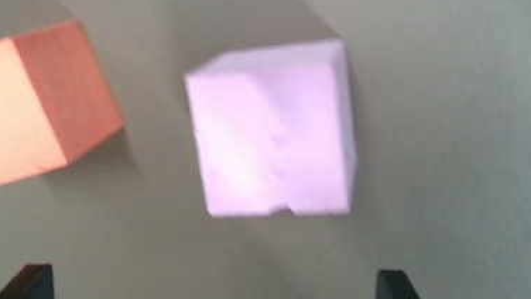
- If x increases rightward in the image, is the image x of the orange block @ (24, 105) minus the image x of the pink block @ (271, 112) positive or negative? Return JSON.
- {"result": "negative"}
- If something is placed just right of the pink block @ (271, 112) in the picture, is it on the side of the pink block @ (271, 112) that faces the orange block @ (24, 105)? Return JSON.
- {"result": "no"}
